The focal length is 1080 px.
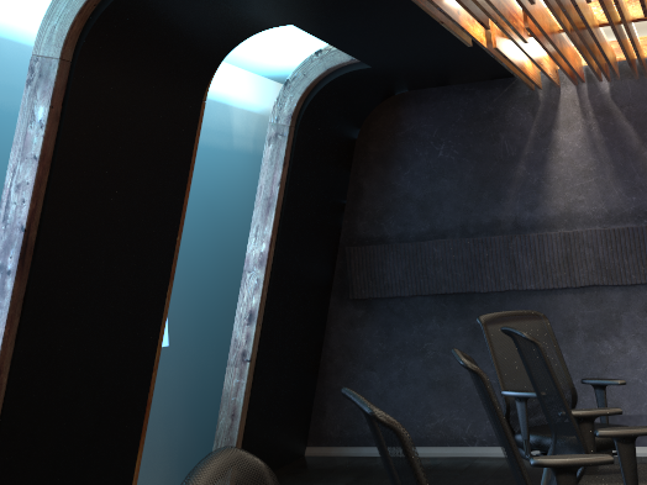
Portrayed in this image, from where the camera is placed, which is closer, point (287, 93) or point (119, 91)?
point (119, 91)

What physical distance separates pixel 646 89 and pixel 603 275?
1559mm

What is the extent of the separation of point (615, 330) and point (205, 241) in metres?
3.42

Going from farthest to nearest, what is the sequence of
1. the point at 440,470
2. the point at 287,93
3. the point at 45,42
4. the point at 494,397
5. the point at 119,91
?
the point at 440,470 > the point at 287,93 > the point at 119,91 > the point at 45,42 > the point at 494,397

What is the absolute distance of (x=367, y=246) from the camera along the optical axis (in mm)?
9923

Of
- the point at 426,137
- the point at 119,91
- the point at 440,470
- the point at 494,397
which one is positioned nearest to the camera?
the point at 494,397

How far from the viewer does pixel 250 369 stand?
854cm

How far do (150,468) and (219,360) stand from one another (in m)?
1.48

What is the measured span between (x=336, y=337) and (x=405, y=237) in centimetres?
108

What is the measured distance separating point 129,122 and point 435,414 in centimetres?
470

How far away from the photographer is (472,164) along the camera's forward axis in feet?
31.6

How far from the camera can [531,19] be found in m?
6.52

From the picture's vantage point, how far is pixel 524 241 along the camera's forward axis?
373 inches

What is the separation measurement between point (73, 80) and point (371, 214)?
487 centimetres

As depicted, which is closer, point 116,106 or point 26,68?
point 116,106

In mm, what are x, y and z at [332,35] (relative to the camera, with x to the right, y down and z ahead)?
(73, -1336, 7046)

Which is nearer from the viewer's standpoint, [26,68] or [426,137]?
[26,68]

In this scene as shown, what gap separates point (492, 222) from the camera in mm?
9588

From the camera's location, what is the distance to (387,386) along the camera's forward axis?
32.5ft

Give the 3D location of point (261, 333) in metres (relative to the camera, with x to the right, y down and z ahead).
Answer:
(-0.48, 0.68, 8.61)

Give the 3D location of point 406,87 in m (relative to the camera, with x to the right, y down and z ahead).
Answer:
(0.74, -1.34, 9.55)

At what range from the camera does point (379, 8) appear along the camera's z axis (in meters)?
6.39

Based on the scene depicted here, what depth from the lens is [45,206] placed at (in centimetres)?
543
